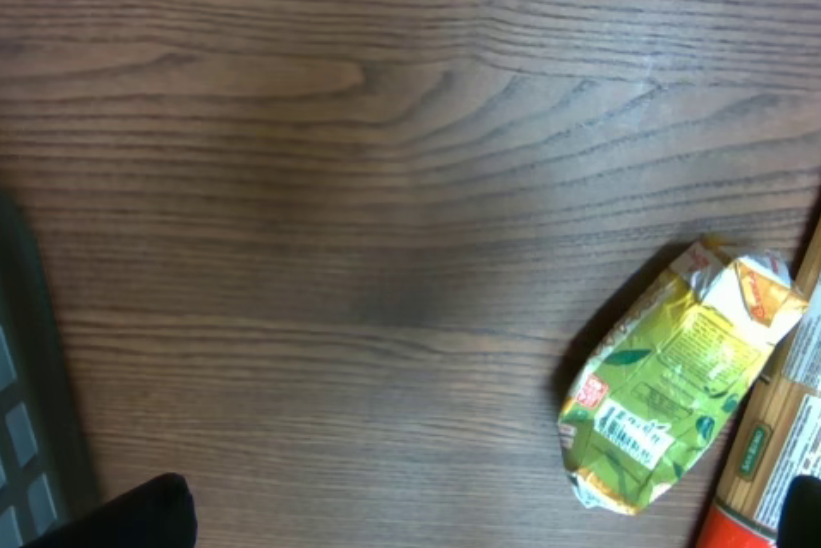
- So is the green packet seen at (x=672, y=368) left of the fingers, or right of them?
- Right
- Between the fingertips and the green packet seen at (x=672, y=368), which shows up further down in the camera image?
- The fingertips
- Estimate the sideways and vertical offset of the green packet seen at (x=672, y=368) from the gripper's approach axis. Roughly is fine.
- Right 9 cm and down 6 cm
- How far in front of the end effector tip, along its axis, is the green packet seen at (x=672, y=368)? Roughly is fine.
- 14 cm
